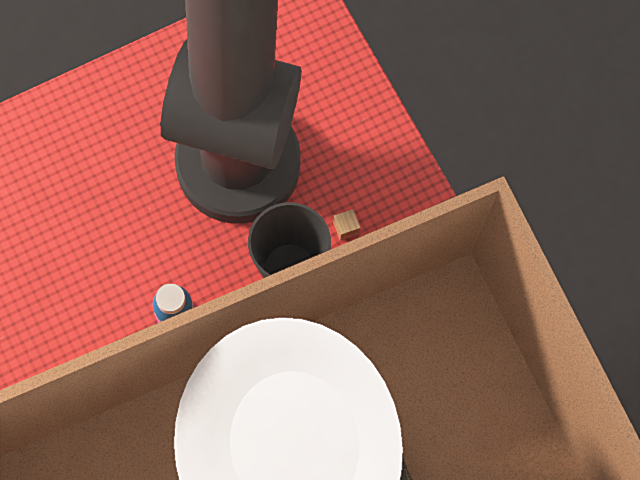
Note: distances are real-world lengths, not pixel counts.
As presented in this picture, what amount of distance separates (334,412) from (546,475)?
31.9cm

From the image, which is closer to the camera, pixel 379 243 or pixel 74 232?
pixel 379 243

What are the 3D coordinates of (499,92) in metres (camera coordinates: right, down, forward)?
(0.336, -0.276, 2.587)

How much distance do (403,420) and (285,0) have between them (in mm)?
525

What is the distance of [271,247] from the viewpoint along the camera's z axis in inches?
61.10

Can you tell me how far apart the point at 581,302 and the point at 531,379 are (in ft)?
3.19

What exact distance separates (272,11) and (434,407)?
0.51 metres

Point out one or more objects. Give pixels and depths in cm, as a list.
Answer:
- cube [346, 224]: 155.3 cm

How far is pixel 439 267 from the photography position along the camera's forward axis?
1562mm

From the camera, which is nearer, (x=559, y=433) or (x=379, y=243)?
(x=379, y=243)

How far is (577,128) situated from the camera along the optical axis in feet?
8.43

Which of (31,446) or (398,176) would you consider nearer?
(31,446)

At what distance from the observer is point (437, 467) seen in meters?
1.50

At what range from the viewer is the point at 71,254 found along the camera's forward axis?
5.122ft

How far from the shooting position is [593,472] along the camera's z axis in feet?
4.75

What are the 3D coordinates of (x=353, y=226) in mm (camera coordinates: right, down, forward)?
(38, -15, 1553)

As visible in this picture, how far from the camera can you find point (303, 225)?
1511mm

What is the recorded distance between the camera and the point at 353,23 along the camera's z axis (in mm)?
1652
